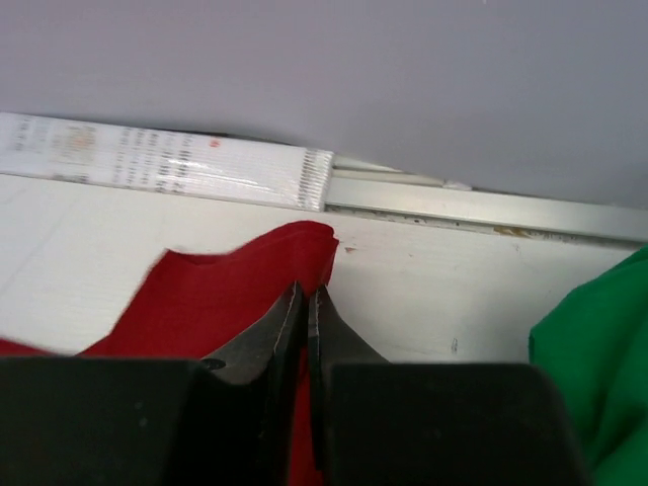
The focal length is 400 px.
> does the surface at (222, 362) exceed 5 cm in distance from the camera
Yes
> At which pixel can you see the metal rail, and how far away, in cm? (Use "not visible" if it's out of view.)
(486, 203), 25.9 cm
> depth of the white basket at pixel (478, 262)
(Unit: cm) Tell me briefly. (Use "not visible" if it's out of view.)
not visible
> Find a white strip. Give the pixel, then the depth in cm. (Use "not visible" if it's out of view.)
(152, 162), 30.1 cm
